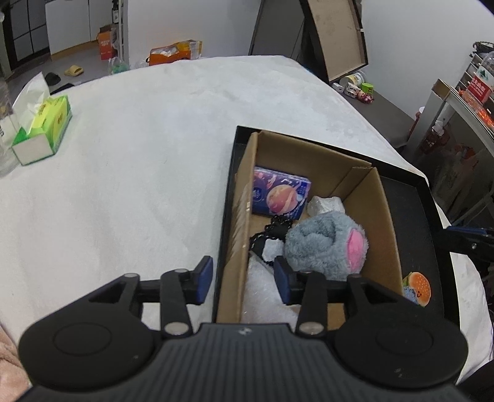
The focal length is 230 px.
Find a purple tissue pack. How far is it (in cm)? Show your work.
Location: (278, 193)
Endpoints: (274, 214), (283, 172)
Apparent size = sqrt((283 - 274)^2 + (214 - 172)^2) = 43 px
True size: about 5.2 cm
Distance = focal length * true size / apparent size = 230 * 5.2 / 43 = 27.8 cm
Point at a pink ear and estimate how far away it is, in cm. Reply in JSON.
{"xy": [355, 240], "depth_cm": 20.4}
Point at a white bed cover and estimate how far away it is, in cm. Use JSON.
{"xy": [131, 191], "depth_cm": 28.9}
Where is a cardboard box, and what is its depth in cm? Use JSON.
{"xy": [335, 173], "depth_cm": 26.7}
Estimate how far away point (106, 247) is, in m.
0.24
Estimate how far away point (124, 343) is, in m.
0.05
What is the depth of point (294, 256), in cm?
22.3
